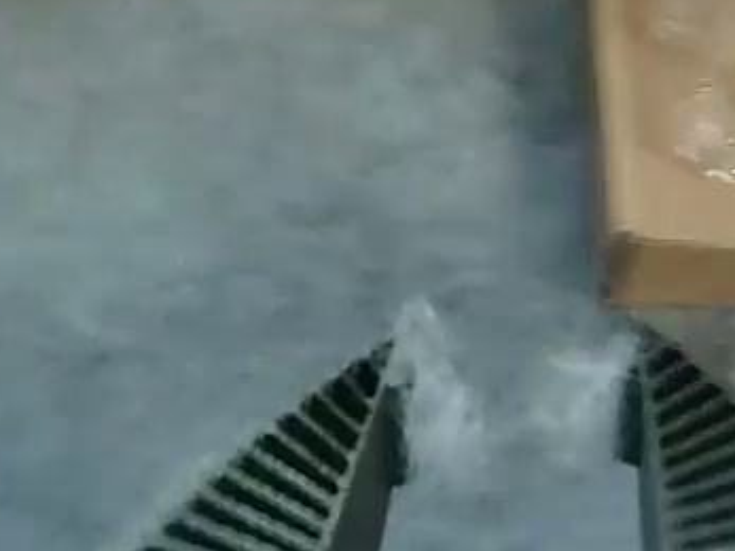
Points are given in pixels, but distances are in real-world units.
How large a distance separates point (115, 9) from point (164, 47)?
2.7 cm

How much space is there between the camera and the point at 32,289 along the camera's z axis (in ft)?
0.969

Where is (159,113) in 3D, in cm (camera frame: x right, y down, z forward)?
(-6.8, -5.4, 32.2)

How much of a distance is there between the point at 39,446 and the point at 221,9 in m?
0.160

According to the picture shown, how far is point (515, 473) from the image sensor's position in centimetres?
25.1

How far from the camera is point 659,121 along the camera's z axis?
296 millimetres

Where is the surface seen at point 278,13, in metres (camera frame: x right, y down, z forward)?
(-0.031, -0.092, 0.338)

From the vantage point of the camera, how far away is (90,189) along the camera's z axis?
0.310 metres

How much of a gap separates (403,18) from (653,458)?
257 mm

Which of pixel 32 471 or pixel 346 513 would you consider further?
pixel 32 471

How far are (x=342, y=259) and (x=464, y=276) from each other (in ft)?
0.122

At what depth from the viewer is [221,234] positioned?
0.974ft

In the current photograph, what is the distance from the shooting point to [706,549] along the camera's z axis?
8.5 centimetres

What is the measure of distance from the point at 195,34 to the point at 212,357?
0.403 ft

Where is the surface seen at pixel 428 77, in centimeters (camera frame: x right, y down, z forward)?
(2.0, -6.6, 31.7)

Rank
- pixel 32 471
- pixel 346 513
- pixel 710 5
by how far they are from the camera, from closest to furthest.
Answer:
pixel 346 513 → pixel 32 471 → pixel 710 5

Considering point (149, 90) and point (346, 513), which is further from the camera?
point (149, 90)

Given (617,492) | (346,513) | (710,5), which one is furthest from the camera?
(710,5)

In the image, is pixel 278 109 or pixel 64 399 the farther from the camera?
pixel 278 109

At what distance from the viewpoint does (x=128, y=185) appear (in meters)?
0.309

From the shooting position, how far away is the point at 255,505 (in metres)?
0.105

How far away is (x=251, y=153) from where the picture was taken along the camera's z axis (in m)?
0.310

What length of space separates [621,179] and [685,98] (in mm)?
74
